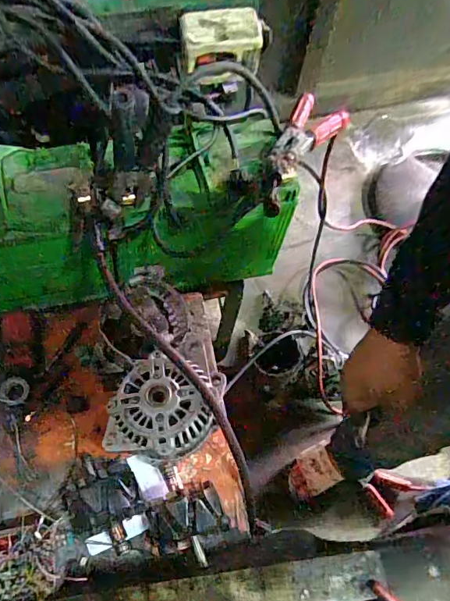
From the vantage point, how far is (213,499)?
20.98 inches

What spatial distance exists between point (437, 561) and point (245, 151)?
25.98 inches

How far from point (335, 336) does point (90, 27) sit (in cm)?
101.4

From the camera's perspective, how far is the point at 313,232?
144.7cm

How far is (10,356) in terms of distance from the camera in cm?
67.3

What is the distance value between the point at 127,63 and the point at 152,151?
4.06 inches

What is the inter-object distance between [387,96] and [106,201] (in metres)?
1.304

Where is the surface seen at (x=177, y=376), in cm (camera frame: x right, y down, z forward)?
(-6.6, 10.9, 57.0)

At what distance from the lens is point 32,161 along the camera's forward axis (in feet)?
2.455

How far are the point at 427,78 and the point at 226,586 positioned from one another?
5.485ft

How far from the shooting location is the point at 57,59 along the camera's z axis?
0.631 meters

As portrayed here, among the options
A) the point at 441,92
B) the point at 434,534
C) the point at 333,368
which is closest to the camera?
the point at 434,534

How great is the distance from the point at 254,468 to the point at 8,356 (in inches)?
27.30

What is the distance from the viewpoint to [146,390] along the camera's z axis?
1.815 feet

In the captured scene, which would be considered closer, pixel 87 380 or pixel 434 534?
pixel 434 534

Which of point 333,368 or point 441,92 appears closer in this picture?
point 333,368

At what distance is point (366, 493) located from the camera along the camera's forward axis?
1.083m

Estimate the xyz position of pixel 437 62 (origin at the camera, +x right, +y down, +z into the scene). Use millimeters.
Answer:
(617, -659, 1655)

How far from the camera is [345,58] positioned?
1523 mm

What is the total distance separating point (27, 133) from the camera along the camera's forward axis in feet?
2.430

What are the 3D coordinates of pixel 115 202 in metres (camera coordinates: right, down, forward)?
(-0.165, -0.125, 0.676)

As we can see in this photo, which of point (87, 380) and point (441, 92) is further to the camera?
point (441, 92)

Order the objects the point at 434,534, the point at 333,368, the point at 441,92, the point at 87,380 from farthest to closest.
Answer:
the point at 441,92 → the point at 333,368 → the point at 87,380 → the point at 434,534
